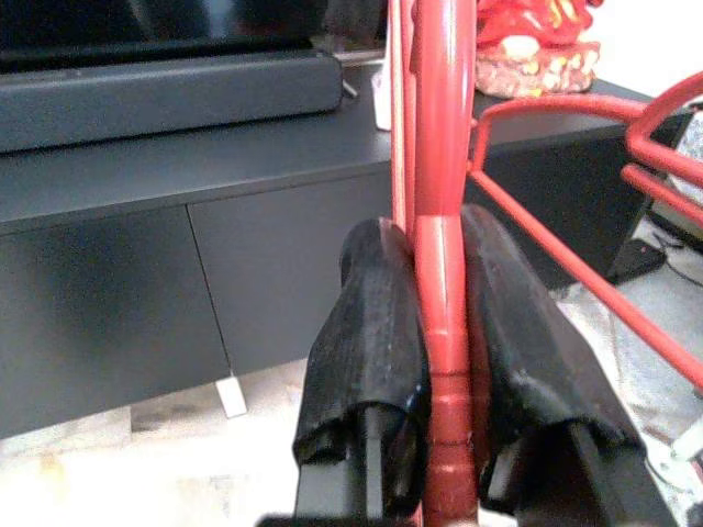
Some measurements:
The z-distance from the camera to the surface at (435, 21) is 7.2cm.
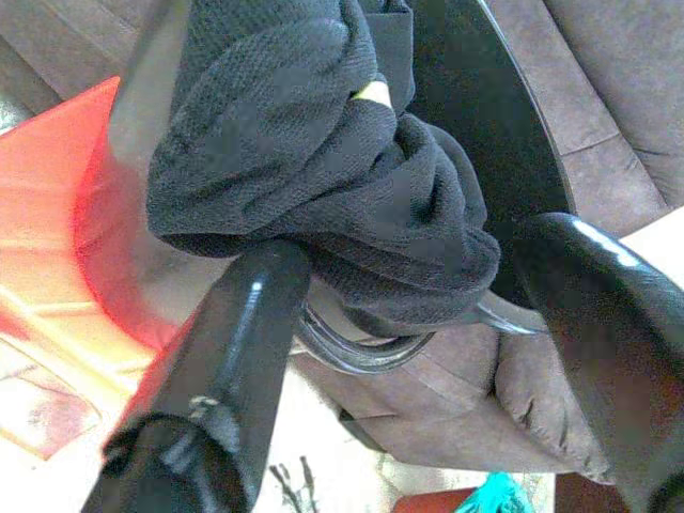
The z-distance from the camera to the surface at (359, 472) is 101.3cm.
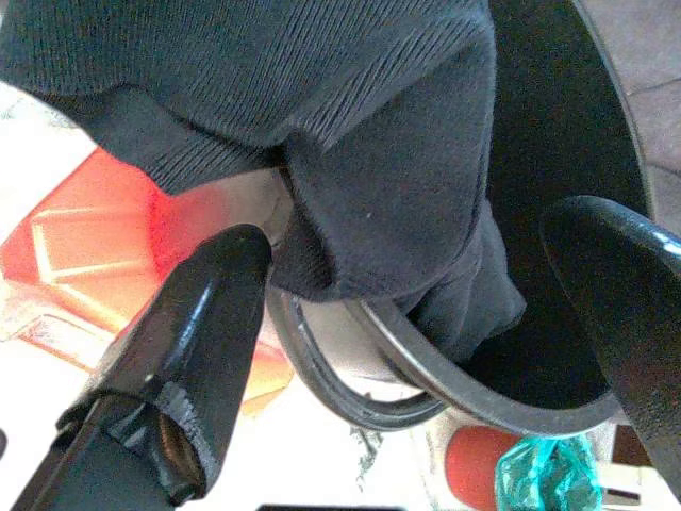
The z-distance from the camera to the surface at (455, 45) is 9.2cm.
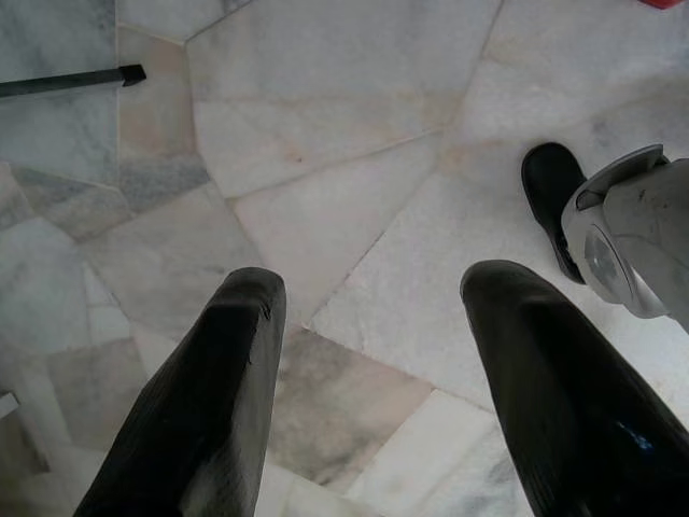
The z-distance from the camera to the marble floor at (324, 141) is 63.8cm.
